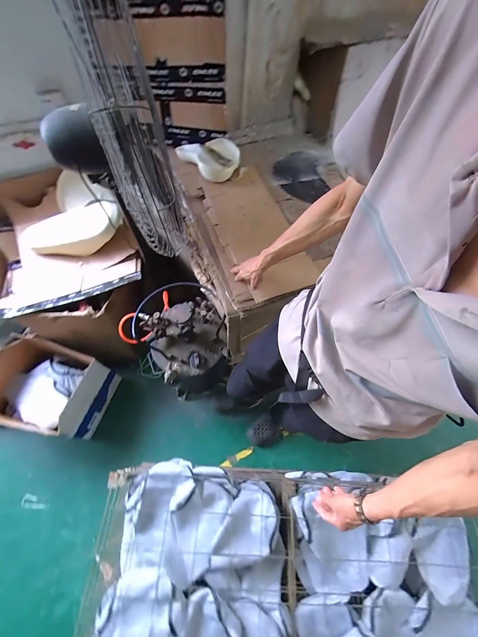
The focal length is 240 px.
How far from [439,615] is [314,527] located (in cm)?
38.8

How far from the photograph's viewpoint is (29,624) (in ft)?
3.20

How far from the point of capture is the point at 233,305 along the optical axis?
79.0 cm

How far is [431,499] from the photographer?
38.0 cm

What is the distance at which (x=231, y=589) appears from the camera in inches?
28.88

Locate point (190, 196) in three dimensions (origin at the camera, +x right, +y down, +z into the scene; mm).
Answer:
(-188, -468, 941)

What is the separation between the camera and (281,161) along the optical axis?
1.09 meters

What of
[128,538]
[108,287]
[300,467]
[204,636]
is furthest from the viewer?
[300,467]

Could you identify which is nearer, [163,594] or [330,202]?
[330,202]

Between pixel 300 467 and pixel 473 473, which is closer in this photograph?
pixel 473 473

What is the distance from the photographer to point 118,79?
3.089 ft

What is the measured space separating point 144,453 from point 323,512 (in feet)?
3.43

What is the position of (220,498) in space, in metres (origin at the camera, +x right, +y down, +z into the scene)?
(-0.062, 0.594, 0.805)

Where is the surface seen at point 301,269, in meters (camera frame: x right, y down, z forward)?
(0.200, -0.155, 0.780)

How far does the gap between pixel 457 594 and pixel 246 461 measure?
0.79 metres

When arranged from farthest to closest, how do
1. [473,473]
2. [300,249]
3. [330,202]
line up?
[300,249] > [330,202] > [473,473]

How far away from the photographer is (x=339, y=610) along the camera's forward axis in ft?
2.33

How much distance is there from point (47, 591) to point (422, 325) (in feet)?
5.53

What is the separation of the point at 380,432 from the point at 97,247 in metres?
1.25

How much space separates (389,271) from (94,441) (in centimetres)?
149.7

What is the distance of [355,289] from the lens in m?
0.33

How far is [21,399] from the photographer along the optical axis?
1195mm
